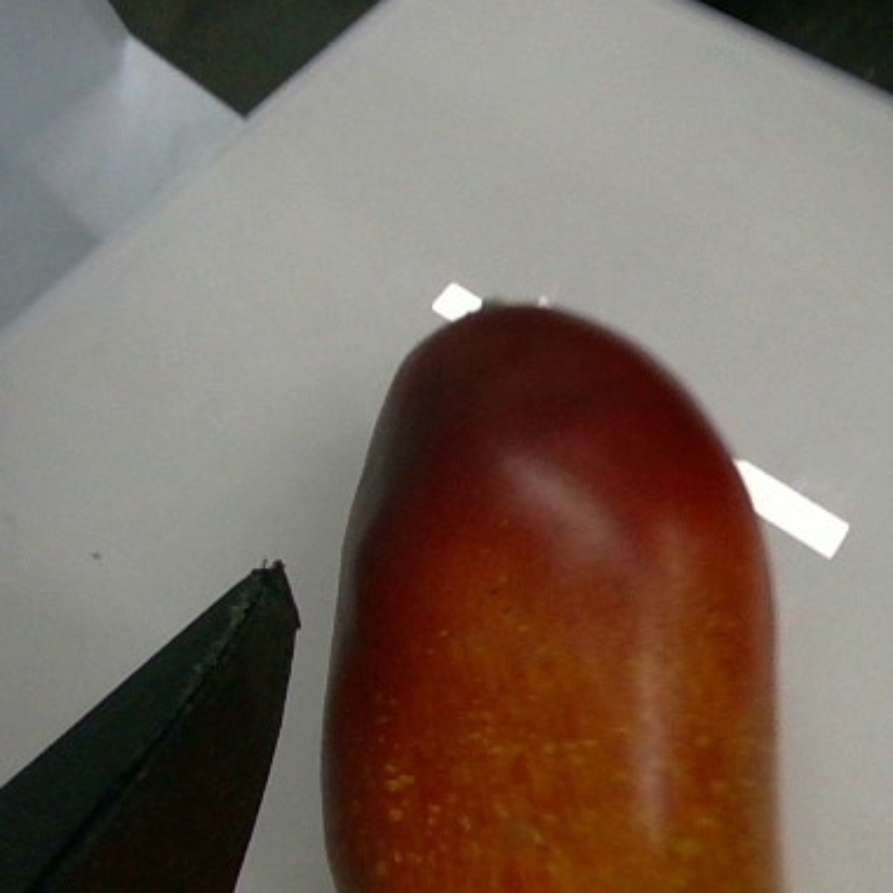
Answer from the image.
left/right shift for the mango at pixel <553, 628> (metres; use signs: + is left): 0.013
